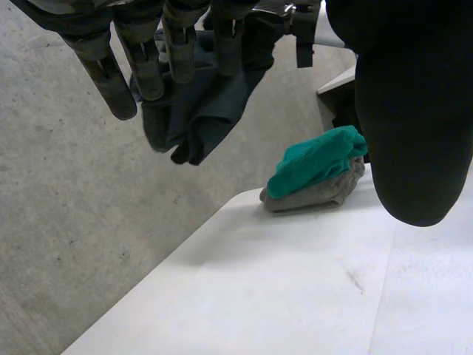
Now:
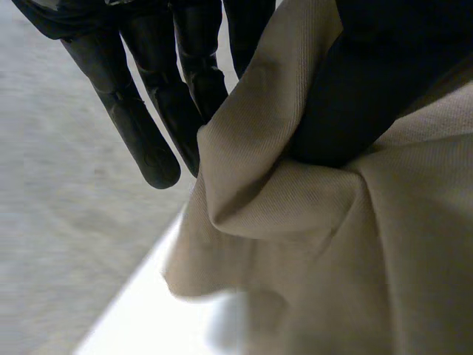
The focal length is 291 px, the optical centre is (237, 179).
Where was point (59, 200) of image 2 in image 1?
[17, 282]
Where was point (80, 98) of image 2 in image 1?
[64, 195]
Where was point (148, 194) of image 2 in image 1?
[93, 285]
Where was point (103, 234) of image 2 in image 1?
[44, 316]
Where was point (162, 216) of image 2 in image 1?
[98, 305]
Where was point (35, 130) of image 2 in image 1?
[19, 219]
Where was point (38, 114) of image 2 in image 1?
[25, 205]
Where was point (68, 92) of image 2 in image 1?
[56, 189]
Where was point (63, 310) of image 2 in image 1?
out of view
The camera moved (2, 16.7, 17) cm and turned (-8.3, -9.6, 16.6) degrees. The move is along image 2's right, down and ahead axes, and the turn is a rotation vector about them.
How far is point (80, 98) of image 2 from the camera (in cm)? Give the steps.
Same point in image 1: (64, 195)
Lens distortion: small
With the camera's turn undone = (64, 195) rotated by (8.3, 9.6, -16.6) degrees = (130, 192)
Shift in y = 192 − 98 = 94 px
Pixels from centre = 192 − 179 = 13 px
Depth = (focal length × move down − pixels from centre × move ahead) / shift = (291 × 16.7 − 13 × 17) / 94 = (4859.7 − 221) / 94 = 4638.7 / 94 = 49.3 cm
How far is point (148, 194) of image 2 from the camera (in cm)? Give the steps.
Same point in image 1: (93, 285)
Lens distortion: small
With the camera's turn undone = (93, 285) rotated by (8.3, 9.6, -16.6) degrees = (180, 261)
Shift in y = 261 − 194 = 67 px
Pixels from centre = 261 − 179 = 82 px
Depth = (focal length × move down − pixels from centre × move ahead) / shift = (291 × 16.7 − 82 × 17) / 67 = (4859.7 − 1394) / 67 = 3465.7 / 67 = 51.7 cm
